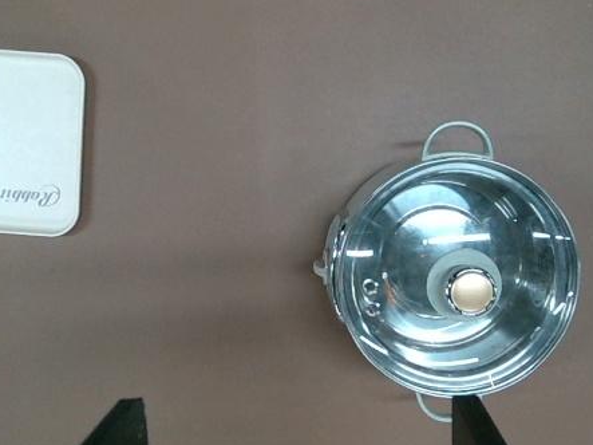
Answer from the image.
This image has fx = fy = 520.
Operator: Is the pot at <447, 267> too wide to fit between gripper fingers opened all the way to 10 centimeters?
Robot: Yep
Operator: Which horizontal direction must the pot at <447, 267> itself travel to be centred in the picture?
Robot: Left
